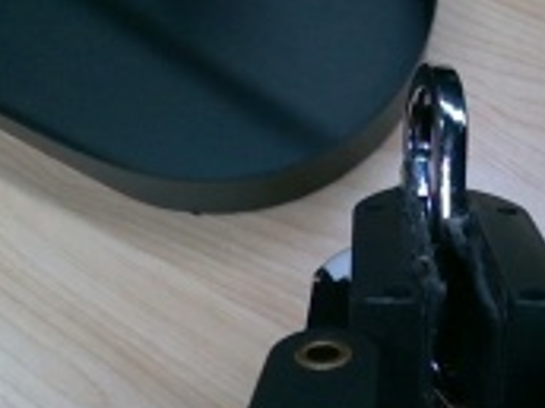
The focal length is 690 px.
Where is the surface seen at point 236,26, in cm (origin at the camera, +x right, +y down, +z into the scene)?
(-1.3, -6.7, 26.8)

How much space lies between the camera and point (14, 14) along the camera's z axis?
0.278m

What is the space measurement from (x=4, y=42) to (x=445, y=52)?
0.164m

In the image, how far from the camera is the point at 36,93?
0.870 feet

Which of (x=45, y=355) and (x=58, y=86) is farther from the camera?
(x=58, y=86)

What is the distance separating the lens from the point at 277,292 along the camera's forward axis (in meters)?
0.230

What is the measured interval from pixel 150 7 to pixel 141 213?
0.083 meters

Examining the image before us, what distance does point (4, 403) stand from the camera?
228 mm

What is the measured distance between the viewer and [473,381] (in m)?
0.082

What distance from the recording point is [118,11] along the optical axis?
0.900 feet

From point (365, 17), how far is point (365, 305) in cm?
20.8

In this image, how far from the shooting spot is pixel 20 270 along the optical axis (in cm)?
24.3

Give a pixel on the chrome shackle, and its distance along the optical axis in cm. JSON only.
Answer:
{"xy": [435, 137], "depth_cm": 9.4}

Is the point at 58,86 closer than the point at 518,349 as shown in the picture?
No

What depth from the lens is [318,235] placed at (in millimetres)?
235

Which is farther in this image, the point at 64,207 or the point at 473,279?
the point at 64,207

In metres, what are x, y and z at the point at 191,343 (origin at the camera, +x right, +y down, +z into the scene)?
(-0.025, 0.045, 0.228)

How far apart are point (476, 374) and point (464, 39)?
0.202 m
